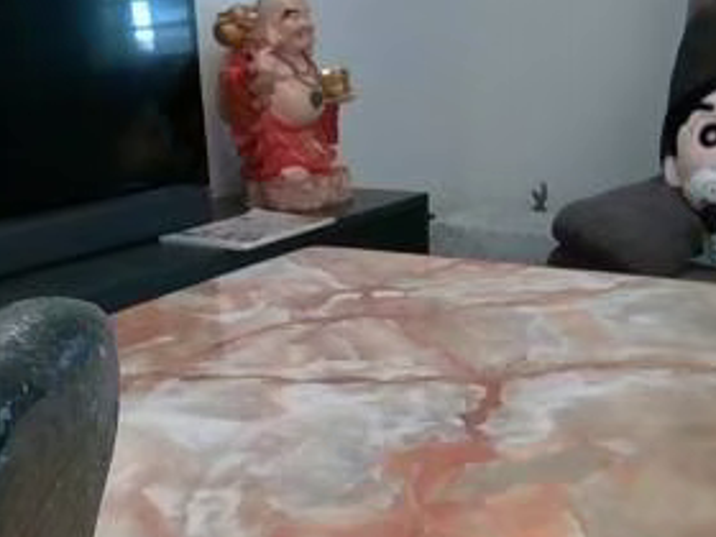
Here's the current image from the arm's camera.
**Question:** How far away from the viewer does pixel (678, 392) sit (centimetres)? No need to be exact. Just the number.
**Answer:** 60

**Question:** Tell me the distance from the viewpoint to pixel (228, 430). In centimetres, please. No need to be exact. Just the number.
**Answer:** 57

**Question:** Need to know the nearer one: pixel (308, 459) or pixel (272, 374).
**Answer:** pixel (308, 459)

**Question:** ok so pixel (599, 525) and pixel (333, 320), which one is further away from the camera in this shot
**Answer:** pixel (333, 320)

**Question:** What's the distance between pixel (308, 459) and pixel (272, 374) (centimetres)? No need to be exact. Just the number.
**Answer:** 14

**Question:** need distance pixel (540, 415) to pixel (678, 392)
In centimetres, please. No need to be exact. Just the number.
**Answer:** 9

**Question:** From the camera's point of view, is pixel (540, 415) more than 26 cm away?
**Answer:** Yes.

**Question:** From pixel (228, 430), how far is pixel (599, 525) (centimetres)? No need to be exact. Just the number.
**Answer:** 22

